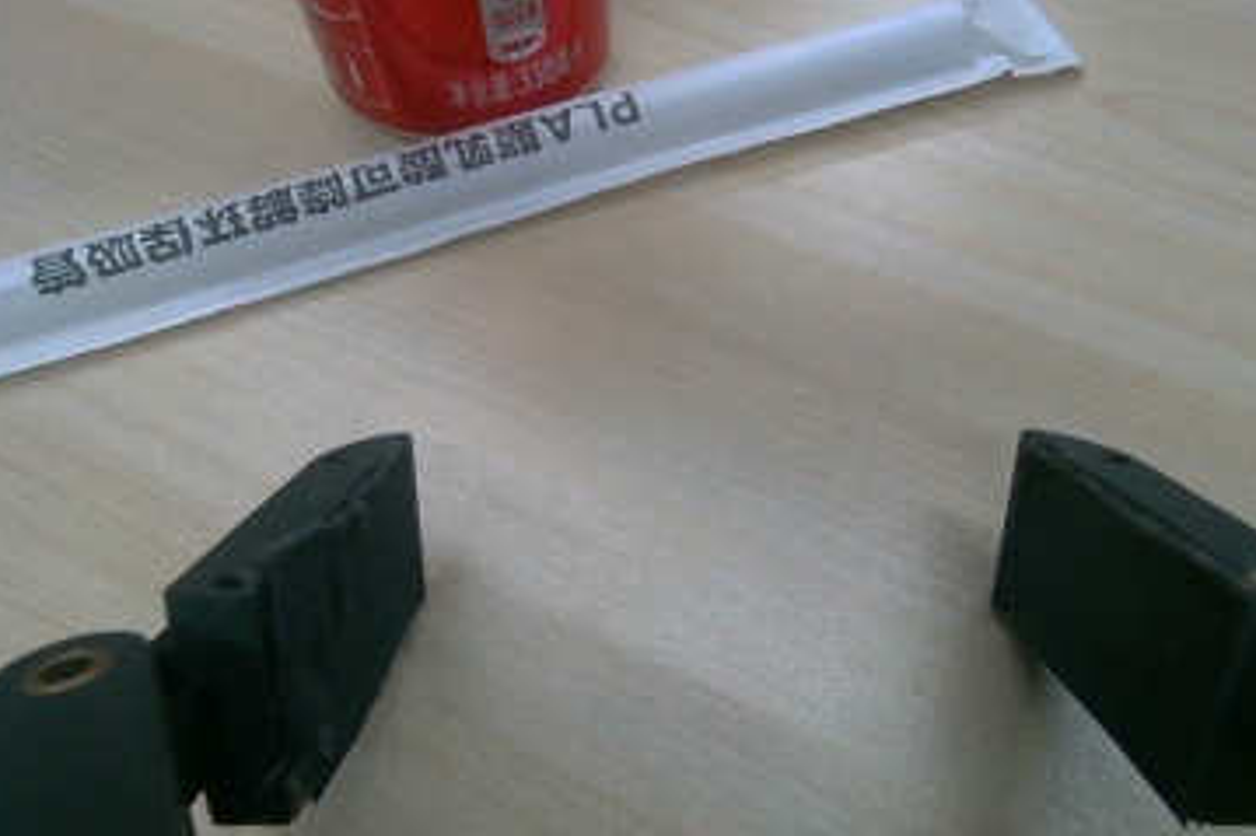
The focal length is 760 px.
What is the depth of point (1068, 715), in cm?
9.7
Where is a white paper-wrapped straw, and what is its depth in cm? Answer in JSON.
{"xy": [40, 306], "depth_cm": 12.0}
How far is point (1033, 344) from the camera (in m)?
0.124
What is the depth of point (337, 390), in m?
0.120
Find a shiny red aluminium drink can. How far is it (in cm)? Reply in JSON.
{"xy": [442, 61], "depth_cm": 12.8}
